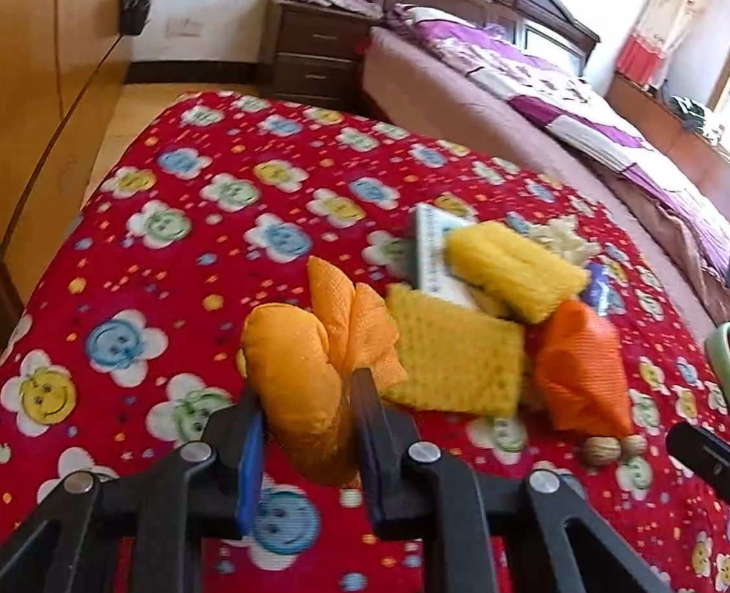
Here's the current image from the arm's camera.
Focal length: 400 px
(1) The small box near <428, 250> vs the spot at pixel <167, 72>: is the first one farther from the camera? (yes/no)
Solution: no
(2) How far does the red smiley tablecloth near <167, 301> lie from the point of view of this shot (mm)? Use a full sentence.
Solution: The distance between the lens and the red smiley tablecloth near <167, 301> is 179 millimetres.
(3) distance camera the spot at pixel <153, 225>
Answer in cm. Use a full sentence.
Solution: Seen from the camera, the spot at pixel <153, 225> lies at a depth of 20.7 centimetres.
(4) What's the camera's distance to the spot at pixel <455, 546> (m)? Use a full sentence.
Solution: In this image, the depth of the spot at pixel <455, 546> is roughly 0.054 metres.
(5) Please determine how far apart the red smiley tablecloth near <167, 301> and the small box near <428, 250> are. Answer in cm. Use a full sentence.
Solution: The Euclidean distance from the red smiley tablecloth near <167, 301> to the small box near <428, 250> measures 14.8 centimetres.
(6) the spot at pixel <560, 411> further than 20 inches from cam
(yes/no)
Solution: no
